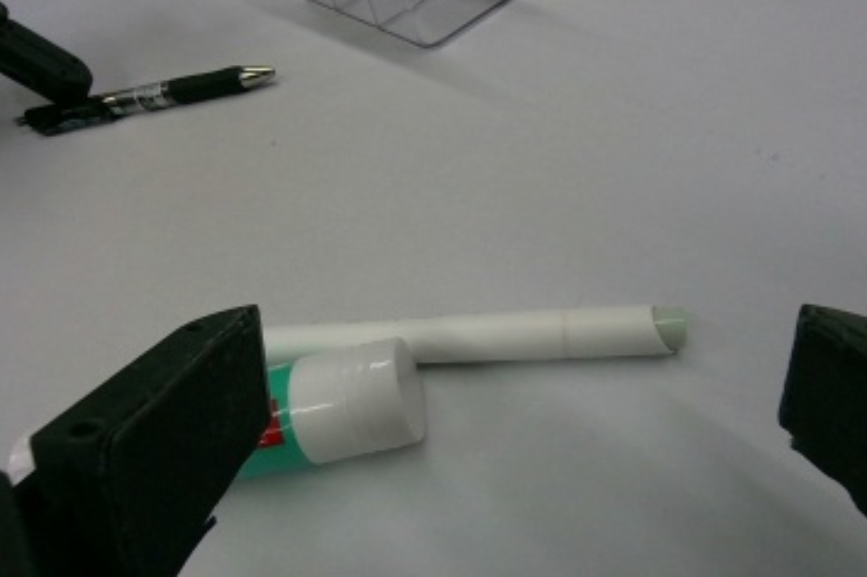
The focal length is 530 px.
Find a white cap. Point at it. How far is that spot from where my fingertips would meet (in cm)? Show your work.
Where the fingertips would meet: at (515, 315), depth ≈ 11.2 cm
White cap: at (354, 385), depth ≈ 11.8 cm
Forward = object depth - fingertip depth = 11.8 - 11.2 = 0.6 cm
Right of the fingertips ≈ -3.6 cm
Down from the fingertips ≈ 1.6 cm
Distance = √(forward² + right² + down²) = √(0.6² + (-3.6)² + 1.6²) = 4.0 cm
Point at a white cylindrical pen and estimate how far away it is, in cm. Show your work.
Position in the image: (631, 329)
Opposite edges: (474, 315), (476, 361)
Size in the image = √((476 - 474)² + (361 - 315)²) = 46 px
True size ≈ 1.2 cm
Distance = focal length · true size / size in the image = 530 · 1.2 / 46 = 13.8 cm
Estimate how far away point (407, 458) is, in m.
0.131
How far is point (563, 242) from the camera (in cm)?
16.2
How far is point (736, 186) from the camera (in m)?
0.162
